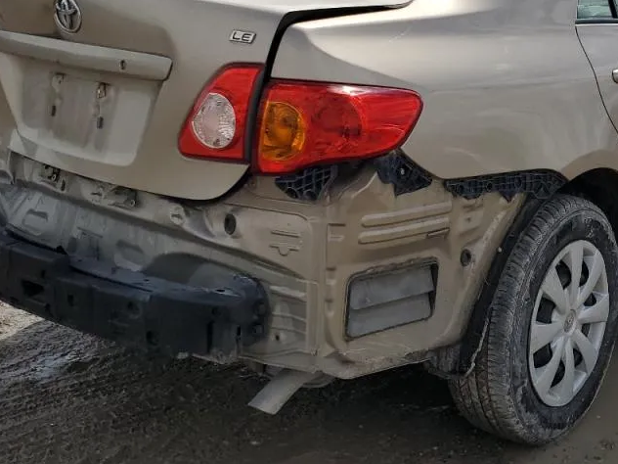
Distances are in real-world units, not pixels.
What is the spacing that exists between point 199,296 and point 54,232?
68cm

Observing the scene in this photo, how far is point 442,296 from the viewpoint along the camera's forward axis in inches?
108

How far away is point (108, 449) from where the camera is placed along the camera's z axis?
10.7ft

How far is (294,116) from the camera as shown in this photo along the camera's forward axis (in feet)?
8.08

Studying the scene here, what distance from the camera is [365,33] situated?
8.43ft

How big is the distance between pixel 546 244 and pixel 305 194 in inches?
33.7

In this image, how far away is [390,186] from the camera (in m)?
2.54

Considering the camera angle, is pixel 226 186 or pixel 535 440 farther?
pixel 535 440

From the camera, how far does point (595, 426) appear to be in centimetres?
344

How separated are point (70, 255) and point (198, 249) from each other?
39 centimetres

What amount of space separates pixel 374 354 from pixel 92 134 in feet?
3.19

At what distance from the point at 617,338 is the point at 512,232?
4.75 ft

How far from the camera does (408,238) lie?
8.60ft

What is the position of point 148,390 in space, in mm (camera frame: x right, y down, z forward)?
(-549, 541, 3658)

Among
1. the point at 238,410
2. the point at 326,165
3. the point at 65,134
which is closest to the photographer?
the point at 326,165

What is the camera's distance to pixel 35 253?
110 inches

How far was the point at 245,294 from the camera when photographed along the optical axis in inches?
101

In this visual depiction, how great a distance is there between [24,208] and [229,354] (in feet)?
2.99

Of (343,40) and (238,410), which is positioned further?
(238,410)

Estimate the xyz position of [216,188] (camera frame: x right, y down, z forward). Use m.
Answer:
(-0.23, -0.11, 2.58)

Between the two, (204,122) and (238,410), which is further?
(238,410)

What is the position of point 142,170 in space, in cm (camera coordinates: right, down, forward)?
(-43, -16, 271)

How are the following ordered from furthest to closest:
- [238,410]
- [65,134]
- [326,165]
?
[238,410] → [65,134] → [326,165]
